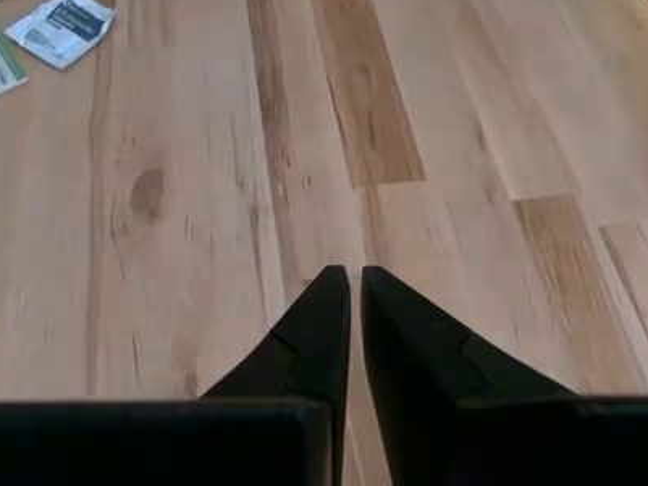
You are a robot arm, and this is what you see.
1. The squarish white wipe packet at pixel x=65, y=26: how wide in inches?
2.1
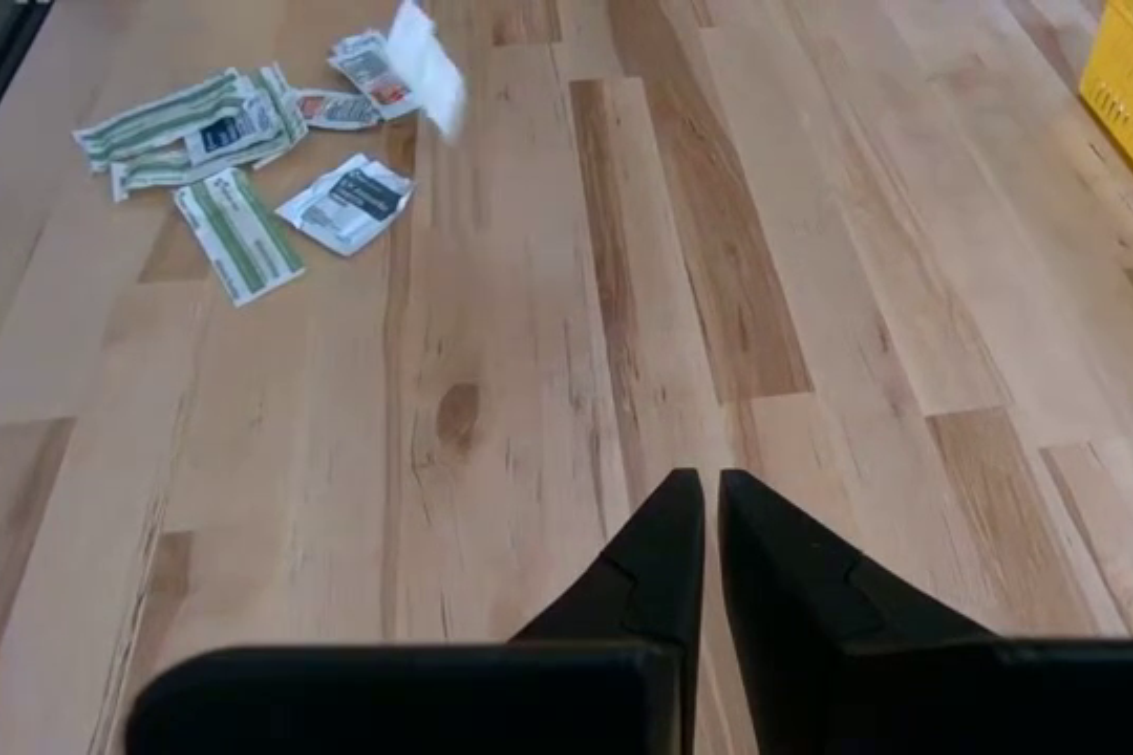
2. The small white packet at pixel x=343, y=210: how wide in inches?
2.1
